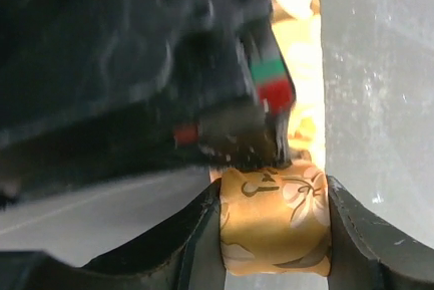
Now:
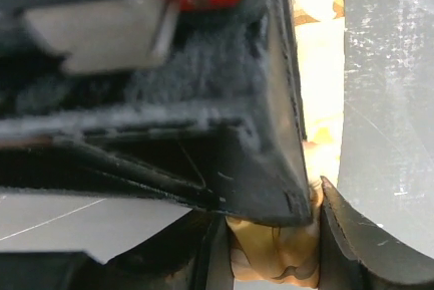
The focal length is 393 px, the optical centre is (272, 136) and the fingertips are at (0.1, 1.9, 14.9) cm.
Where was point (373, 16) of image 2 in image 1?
[352, 34]
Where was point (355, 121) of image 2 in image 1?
[335, 129]
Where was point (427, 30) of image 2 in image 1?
[398, 48]
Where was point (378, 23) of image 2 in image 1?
[356, 40]
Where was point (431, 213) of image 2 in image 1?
[406, 220]
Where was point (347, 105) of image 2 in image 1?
[328, 114]
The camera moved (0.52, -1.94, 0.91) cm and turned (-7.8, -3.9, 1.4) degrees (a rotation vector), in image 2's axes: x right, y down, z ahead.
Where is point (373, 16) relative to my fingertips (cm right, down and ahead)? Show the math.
In image 1: (352, 34)
Lens distortion: small
Corrected for the turn = (352, 34) rotated by (7.8, 3.9, -1.4) degrees = (381, -30)
Shift in y = -30 − 16 = -46 px
Pixels from centre = -30 − 136 = -166 px
Depth = (focal length × move down − pixels from centre × move ahead) ÷ shift = (393 × (-1.94) − (-166) × 0.91) ÷ (-46) = (-762.42 − (-151.06)) ÷ (-46) = -611.36 ÷ (-46) = 13.3 cm
Right of the camera = (x − centre x) × depth ÷ focal length = (373 − 272) × 13.3 ÷ 393 = 3.4 cm
Down from the camera = (y − centre y) × depth ÷ focal length = (16 − 136) × 13.3 ÷ 393 = -4.1 cm
From the fingertips = (right, down, depth) − fingertips = (3.4, -4.1, 13.3) − (0.1, 1.9, 14.9) = (3.3, -6.0, -1.6) cm
Is that point where the fingertips would close? no
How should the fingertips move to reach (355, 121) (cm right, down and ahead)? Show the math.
In image 1: (335, 129)
Lens distortion: small
Corrected for the turn = (335, 129) rotated by (7.8, 3.9, -1.4) degrees = (363, 73)
Shift in y = 73 − 121 = -48 px
Pixels from centre = 73 − 136 = -63 px
Depth = (focal length × move down − pixels from centre × move ahead) ÷ shift = (393 × (-1.94) − (-63) × 0.91) ÷ (-48) = (-762.42 − (-57.33)) ÷ (-48) = -705.09 ÷ (-48) = 14.7 cm
Right of the camera = (x − centre x) × depth ÷ focal length = (355 − 272) × 14.7 ÷ 393 = 3.1 cm
Down from the camera = (y − centre y) × depth ÷ focal length = (121 − 136) × 14.7 ÷ 393 = -0.6 cm
From the fingertips = (right, down, depth) − fingertips = (3.1, -0.6, 14.7) − (0.1, 1.9, 14.9) = (3.0, -2.5, -0.2) cm
Is that point where the fingertips would close? no
